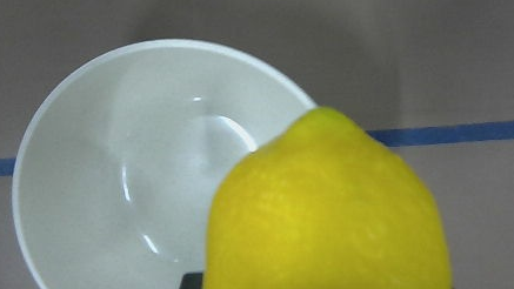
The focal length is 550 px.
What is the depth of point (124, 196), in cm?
29.8
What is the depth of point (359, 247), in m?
0.124
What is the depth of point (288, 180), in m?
0.133
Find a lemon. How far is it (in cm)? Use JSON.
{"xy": [327, 279], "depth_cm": 12.1}
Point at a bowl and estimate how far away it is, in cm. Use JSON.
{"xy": [131, 146], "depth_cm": 29.5}
